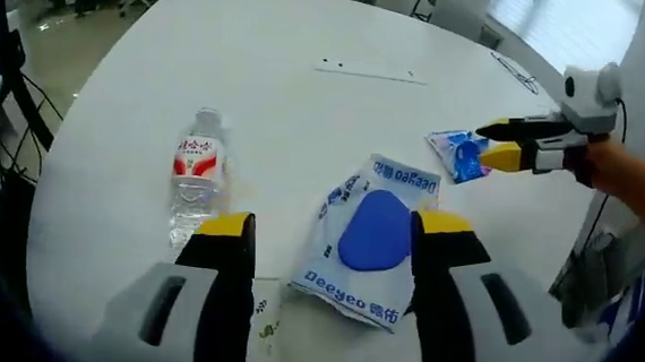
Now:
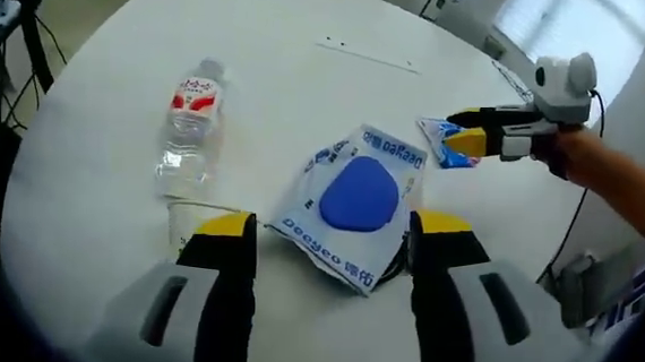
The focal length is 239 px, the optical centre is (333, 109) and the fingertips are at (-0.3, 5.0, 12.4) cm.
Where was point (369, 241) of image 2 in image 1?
[391, 278]
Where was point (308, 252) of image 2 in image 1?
[333, 303]
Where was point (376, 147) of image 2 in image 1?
[388, 177]
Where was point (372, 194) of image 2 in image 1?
[389, 228]
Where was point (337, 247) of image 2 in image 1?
[360, 291]
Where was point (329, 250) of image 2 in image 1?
[353, 295]
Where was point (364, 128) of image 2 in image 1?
[374, 158]
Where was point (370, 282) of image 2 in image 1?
[395, 318]
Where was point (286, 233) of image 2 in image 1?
[310, 287]
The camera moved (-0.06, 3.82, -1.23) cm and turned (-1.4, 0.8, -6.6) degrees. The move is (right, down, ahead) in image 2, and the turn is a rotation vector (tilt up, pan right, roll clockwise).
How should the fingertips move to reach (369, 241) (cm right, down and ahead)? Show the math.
Match in image 1: (391, 278)
Lens distortion: too large to triangulate
Estimated depth ~ 19.7 cm
Right of the camera ~ 3.4 cm
Down from the camera ~ 12.3 cm
Offset = (right, down, depth) - fingertips = (3.4, 12.3, 19.7) - (-0.3, 5.0, 12.4) = (3.7, 7.3, 7.3) cm
Between the fingers? no
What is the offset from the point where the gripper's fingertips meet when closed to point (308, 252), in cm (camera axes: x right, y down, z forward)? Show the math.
Match in image 1: (333, 303)
Lens distortion: too large to triangulate
Estimated depth ~ 15.4 cm
Right of the camera ~ -1.9 cm
Down from the camera ~ 10.6 cm
Offset = (right, down, depth) - fingertips = (-1.9, 10.6, 15.4) - (-0.3, 5.0, 12.4) = (-1.6, 5.6, 3.0) cm
Between the fingers? no
